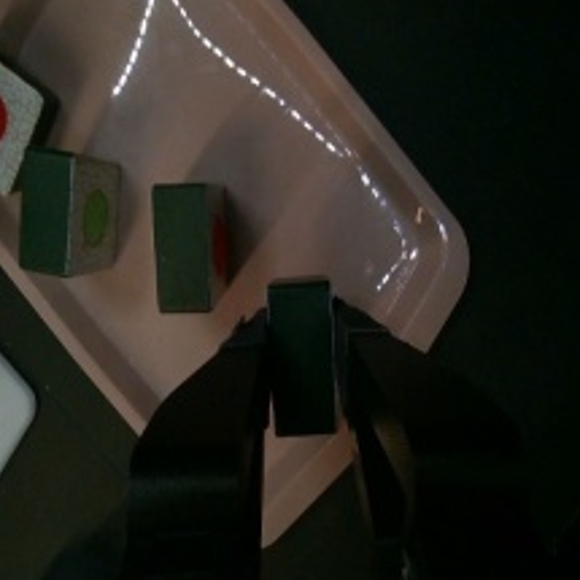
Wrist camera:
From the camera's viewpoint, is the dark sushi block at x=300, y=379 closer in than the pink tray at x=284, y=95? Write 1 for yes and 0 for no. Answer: 1
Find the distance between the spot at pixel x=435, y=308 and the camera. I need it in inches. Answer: It's roughly 7.0 inches from the lens.
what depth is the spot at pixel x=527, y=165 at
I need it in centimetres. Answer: Around 18.1 centimetres.
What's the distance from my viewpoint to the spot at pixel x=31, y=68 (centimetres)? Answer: 18.8 centimetres, roughly.
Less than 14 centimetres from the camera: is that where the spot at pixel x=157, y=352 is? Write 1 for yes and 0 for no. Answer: 0
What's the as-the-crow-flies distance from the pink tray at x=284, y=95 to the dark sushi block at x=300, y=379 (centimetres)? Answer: Best guess: 9.8 centimetres.
